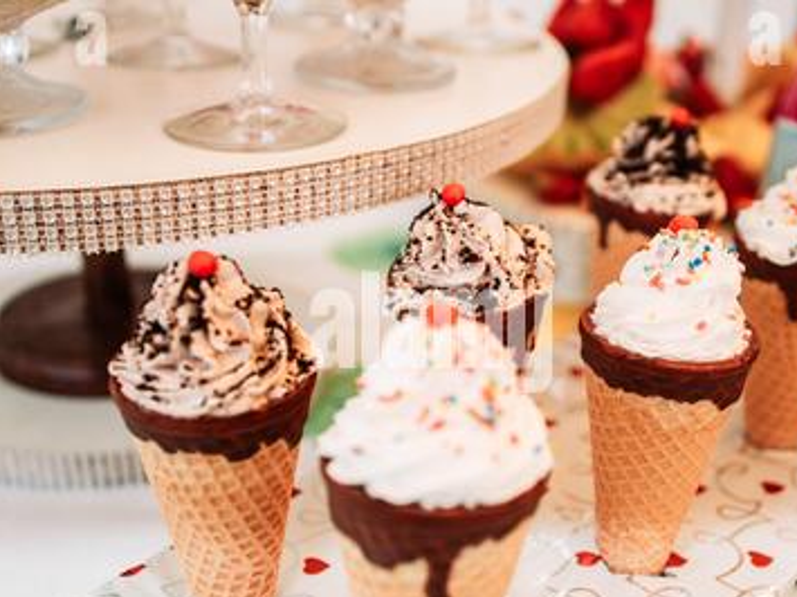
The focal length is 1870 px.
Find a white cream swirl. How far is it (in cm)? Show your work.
Location: (438, 423)
Edge pixels: (319, 438), (542, 420)
Span in pixels = sqrt((542 - 319)^2 + (438 - 420)^2) = 224 px
True span ≈ 5.2 cm
Distance from the camera = focal length * true span / span in pixels = 1870 * 5.2 / 224 = 43.4 cm
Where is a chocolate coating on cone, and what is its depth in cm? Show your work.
Location: (423, 528)
Edge pixels: (333, 524), (526, 519)
Span in pixels = sqrt((526 - 333)^2 + (524 - 519)^2) = 193 px
True span ≈ 4.5 cm
Distance from the camera = focal length * true span / span in pixels = 1870 * 4.5 / 193 = 43.6 cm
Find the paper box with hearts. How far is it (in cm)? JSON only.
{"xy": [560, 580], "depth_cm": 53.8}
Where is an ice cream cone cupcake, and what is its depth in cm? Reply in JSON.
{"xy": [218, 427], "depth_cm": 46.8}
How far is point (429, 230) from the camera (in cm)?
51.2
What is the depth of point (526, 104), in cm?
58.4
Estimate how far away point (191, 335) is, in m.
0.461
